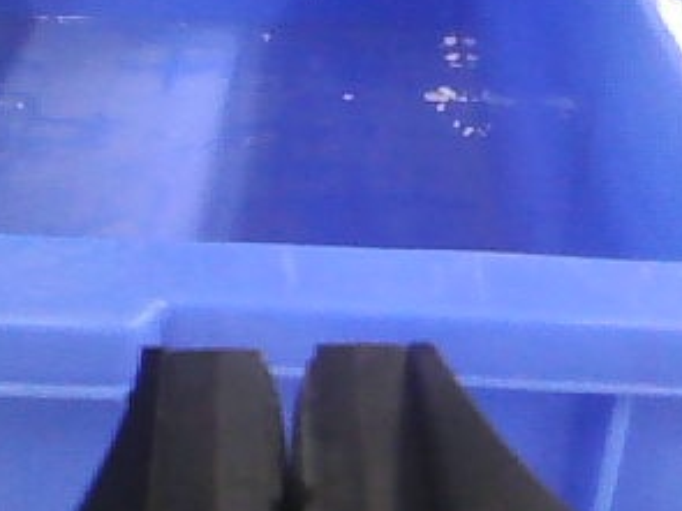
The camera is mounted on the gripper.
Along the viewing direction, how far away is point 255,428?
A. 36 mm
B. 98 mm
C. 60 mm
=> B. 98 mm
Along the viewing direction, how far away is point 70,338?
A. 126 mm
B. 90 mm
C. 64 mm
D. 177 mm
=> D. 177 mm
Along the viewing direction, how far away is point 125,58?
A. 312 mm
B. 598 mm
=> B. 598 mm
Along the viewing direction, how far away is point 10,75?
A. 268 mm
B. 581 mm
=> B. 581 mm
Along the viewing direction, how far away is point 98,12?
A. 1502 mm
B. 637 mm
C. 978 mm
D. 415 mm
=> B. 637 mm
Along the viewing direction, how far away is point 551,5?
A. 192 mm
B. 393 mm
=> B. 393 mm
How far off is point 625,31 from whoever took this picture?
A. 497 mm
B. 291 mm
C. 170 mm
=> B. 291 mm
